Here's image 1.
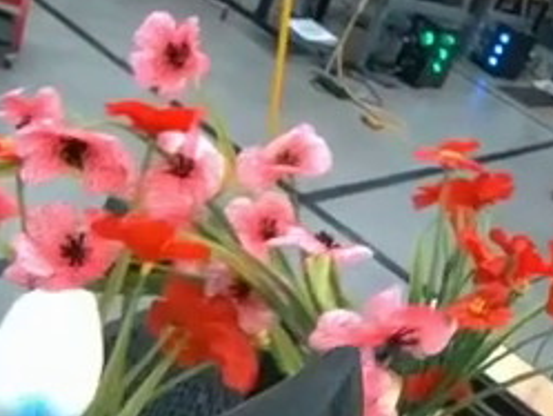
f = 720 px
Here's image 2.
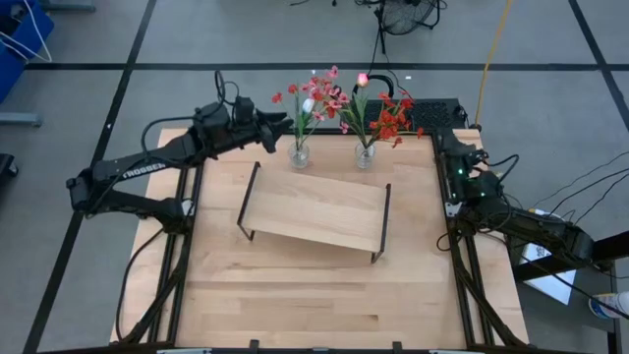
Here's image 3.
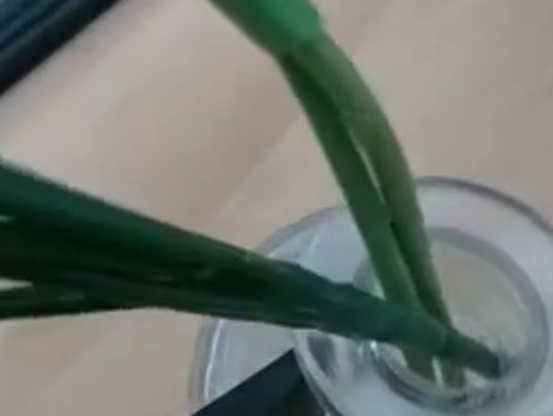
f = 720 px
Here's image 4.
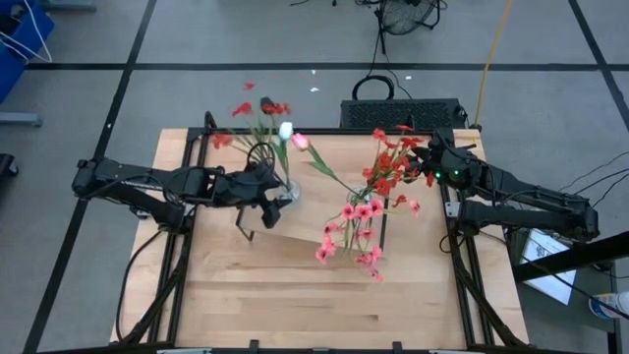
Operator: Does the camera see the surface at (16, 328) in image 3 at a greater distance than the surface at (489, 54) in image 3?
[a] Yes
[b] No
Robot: [b]
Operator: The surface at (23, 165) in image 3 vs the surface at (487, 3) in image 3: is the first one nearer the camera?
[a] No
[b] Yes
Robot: [b]
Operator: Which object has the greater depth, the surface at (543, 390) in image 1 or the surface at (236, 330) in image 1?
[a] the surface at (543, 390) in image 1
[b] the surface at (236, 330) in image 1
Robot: [a]
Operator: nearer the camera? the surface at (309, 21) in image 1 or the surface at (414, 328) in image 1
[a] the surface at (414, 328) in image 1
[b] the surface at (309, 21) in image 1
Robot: [a]
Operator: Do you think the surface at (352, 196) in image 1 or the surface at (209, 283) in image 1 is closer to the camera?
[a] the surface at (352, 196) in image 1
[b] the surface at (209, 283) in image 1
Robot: [b]
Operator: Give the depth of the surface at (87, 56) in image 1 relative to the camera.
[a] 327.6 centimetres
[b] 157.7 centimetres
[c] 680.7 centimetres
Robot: [a]
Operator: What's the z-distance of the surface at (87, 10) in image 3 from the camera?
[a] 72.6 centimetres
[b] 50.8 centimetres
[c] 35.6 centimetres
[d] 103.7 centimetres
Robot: [b]
